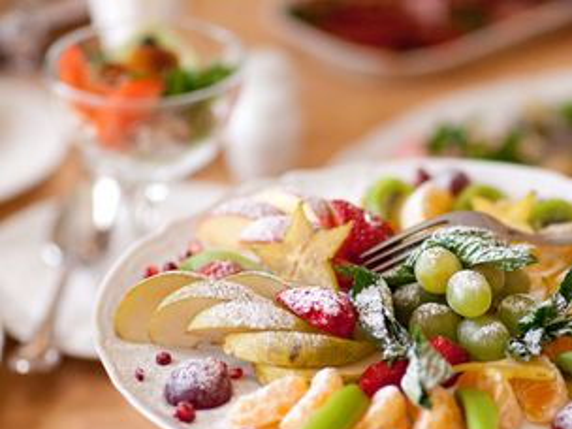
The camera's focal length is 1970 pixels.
The pear slice located at (x=296, y=349) — real length? (in mm)
Best guess, 63 mm.

